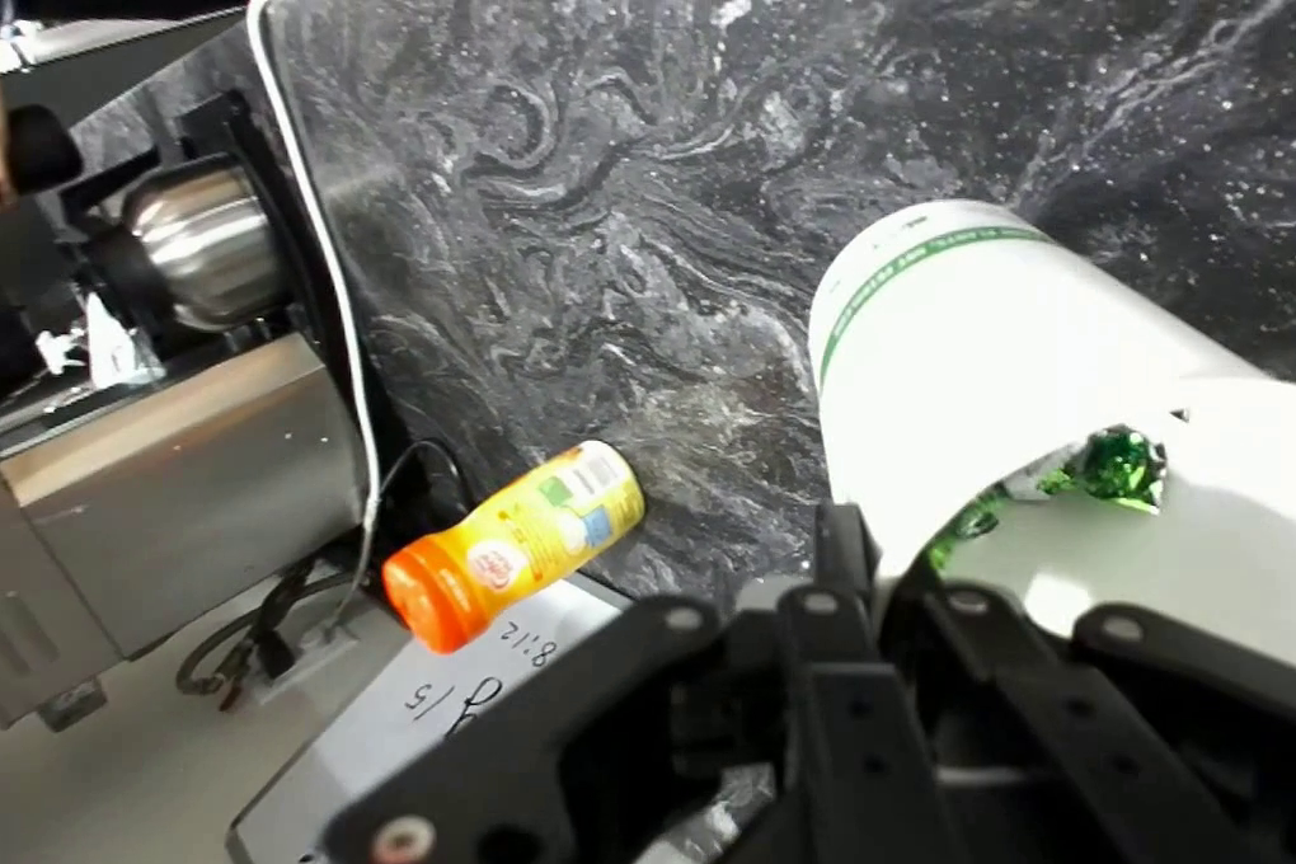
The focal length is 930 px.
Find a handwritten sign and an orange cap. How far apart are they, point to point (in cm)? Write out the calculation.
Handwritten sign: at (430, 712), depth: about 71.7 cm
Orange cap: at (436, 595), depth: about 55.4 cm
Difference in the image plane: about 12.3 cm
Depth difference = 71.7 - 55.4 = 16.3 cm
Straight-line distance = sqrt(difference in the image plane^2 + depth difference^2) = sqrt(12.3^2 + 16.3^2) = 20.4 cm
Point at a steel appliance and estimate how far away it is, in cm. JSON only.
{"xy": [177, 494], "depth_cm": 81.6}
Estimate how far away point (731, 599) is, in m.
0.624
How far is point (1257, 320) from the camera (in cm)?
29.0
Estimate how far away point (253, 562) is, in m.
0.868
